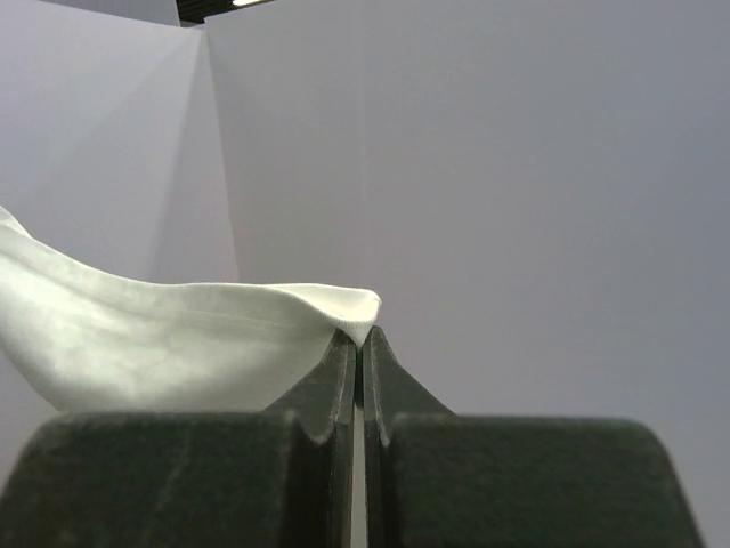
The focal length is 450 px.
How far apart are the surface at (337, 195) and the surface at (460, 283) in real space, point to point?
Close to 30 cm.
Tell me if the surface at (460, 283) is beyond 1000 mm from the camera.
no
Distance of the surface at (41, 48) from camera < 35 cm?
no
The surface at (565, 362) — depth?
About 73 cm.
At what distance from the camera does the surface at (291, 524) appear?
Looks like 4 cm.
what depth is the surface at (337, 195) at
Maybe 89 cm.
